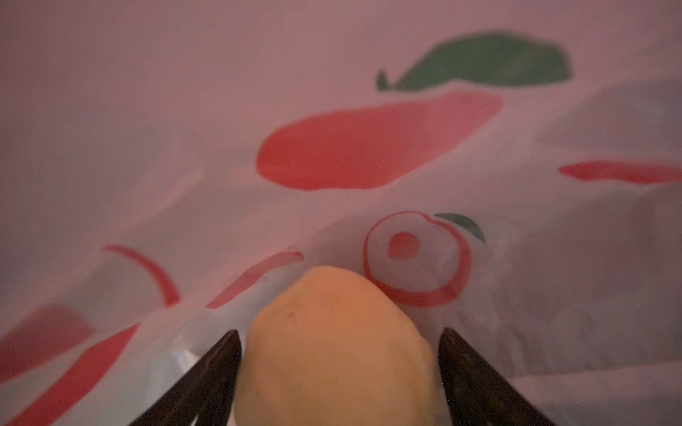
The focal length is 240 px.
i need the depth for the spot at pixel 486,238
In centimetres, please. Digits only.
10.9
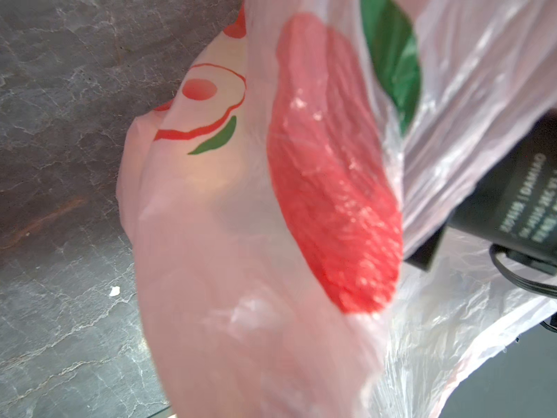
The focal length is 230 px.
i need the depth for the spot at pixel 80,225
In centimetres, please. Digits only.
20.4
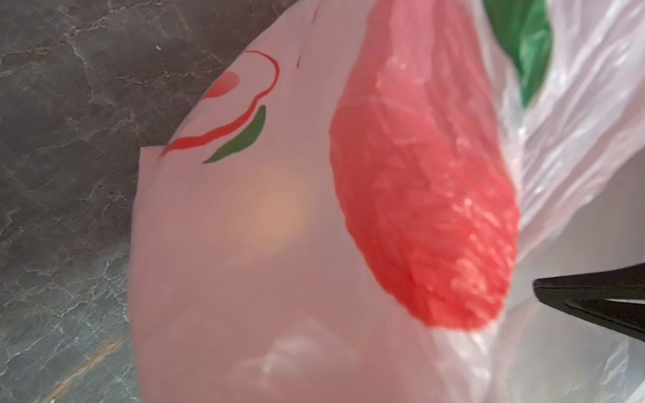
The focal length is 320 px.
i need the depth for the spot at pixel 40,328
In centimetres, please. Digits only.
23.0
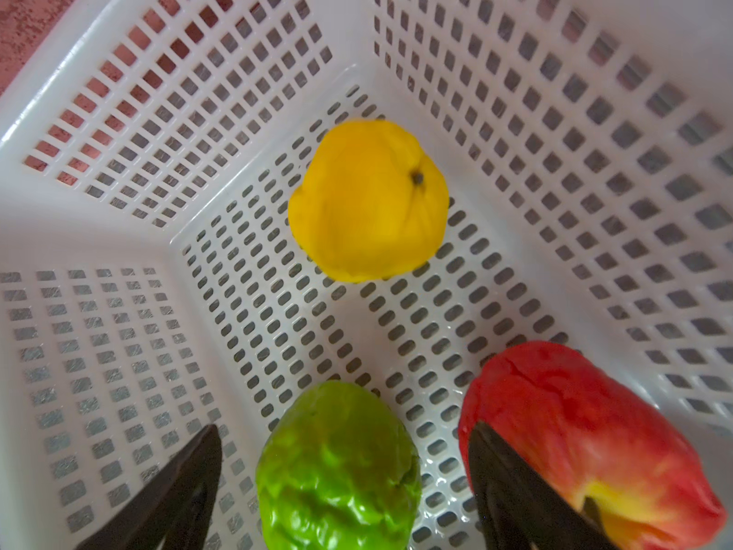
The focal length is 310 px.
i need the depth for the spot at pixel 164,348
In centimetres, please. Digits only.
18.1
